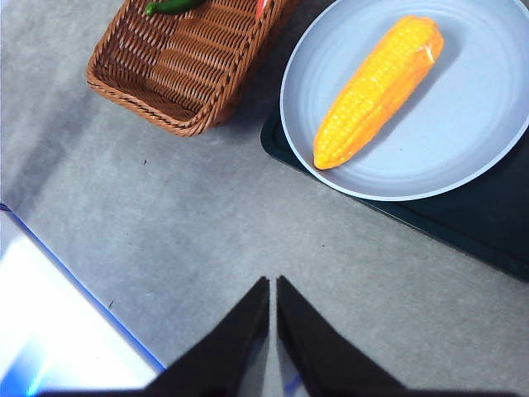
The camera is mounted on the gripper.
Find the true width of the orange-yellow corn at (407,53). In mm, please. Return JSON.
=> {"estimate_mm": 42}
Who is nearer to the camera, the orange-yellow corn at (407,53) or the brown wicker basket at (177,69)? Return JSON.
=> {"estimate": "orange-yellow corn"}
